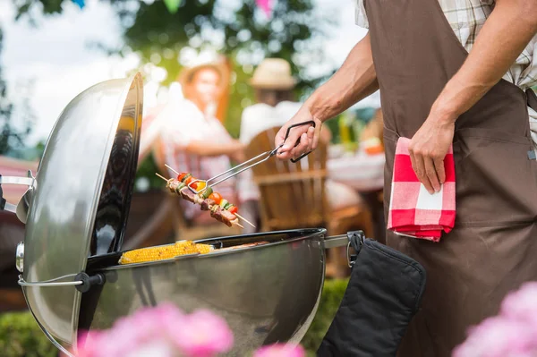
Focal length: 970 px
Prompt: For a two-finger grasp, how wide is the red and white checkered towel?
Response: In reality, the red and white checkered towel is 14 cm wide.

Prompt: How long do you think the chrome grill lid at <81, 197> is?
Response: The object referred to as the chrome grill lid at <81, 197> is roughly 54 cm long.

Prompt: How long is the red and white checkered towel in actual size?
Response: Taking its longest dimension, the red and white checkered towel measures about 22 cm.

Prompt: What's the z-distance of the vegetable skewer at <198, 187> from the camera?
Response: The distance from the camera to the vegetable skewer at <198, 187> comes out to 233 cm.

Prompt: dist the chrome grill lid at <81, 197> to the red and white checkered towel at <419, 200>?
Response: The 3D distance between the chrome grill lid at <81, 197> and the red and white checkered towel at <419, 200> comes to 70 cm.

